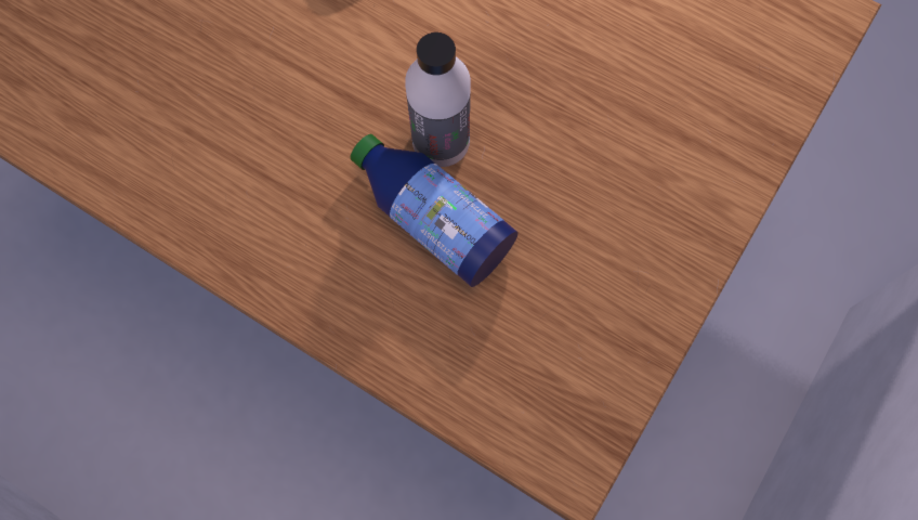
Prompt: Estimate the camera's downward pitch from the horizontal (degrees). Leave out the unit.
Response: 71

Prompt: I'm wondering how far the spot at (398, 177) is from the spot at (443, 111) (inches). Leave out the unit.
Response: 2.8

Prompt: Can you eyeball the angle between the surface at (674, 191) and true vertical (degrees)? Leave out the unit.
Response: 90

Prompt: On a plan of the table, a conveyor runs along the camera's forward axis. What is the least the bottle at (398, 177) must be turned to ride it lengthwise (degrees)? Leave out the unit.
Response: 47

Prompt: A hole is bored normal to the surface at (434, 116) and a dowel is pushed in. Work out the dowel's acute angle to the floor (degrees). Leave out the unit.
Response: 0

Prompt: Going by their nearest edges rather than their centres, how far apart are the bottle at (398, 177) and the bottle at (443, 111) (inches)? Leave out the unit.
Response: 0.3

